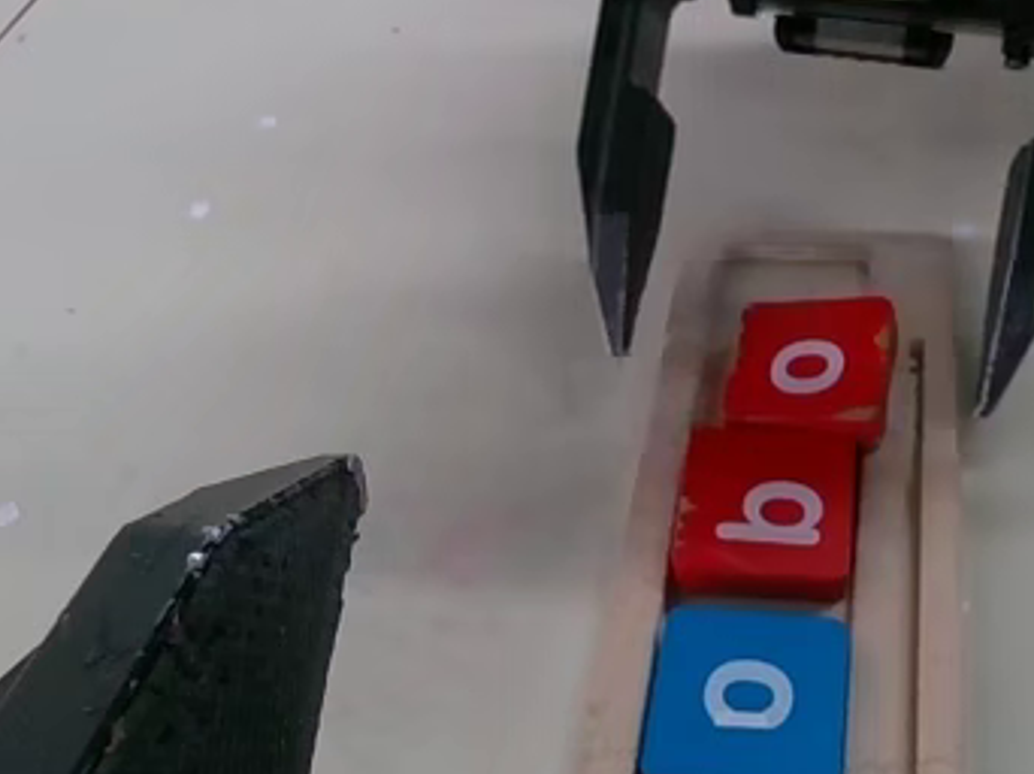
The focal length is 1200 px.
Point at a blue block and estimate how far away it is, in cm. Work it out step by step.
Pixel: (745, 684)
Opposite edges: (650, 688), (845, 710)
Apparent span = √((845 - 650)² + (710 - 688)²) = 196 px
Real span ≈ 3.1 cm
Depth = focal length × real span / apparent span = 1200 × 3.1 / 196 = 19.0 cm
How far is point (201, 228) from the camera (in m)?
0.283
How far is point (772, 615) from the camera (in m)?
0.199
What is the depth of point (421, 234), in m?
0.275
